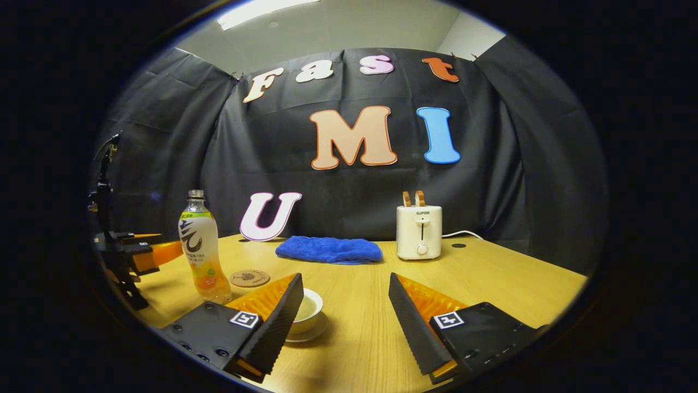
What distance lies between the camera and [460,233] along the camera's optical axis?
64.0 centimetres

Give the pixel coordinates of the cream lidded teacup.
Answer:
(306, 311)

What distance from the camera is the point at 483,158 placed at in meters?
0.60

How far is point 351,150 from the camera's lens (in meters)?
0.74

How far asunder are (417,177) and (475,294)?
0.57 metres

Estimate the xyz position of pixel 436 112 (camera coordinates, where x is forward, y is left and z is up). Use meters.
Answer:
(0.663, -0.413, 0.480)

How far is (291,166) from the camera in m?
0.80

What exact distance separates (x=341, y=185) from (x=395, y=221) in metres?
0.29

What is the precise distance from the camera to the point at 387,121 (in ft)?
2.35

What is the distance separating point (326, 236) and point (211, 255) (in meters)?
0.62

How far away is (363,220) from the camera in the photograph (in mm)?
747

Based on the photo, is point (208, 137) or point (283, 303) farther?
point (208, 137)

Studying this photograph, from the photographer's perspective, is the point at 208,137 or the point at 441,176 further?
the point at 208,137

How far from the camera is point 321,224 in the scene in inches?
30.93

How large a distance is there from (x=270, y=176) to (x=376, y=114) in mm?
626

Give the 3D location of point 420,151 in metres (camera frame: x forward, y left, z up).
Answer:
(0.684, -0.302, 0.241)

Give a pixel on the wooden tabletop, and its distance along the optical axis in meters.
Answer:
(490, 273), 0.272 meters

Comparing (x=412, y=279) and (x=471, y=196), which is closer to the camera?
(x=412, y=279)

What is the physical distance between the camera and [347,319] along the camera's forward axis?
20.5cm
